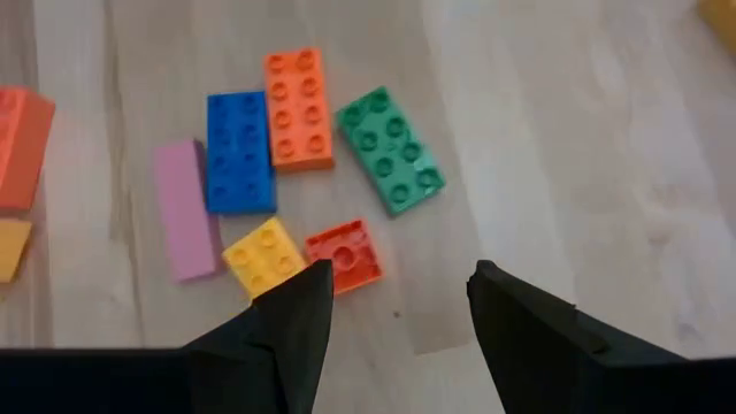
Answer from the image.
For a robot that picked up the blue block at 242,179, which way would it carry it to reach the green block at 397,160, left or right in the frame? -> right
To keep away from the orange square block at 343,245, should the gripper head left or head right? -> right
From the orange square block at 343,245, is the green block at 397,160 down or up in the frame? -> up
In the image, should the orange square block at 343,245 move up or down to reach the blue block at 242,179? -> up
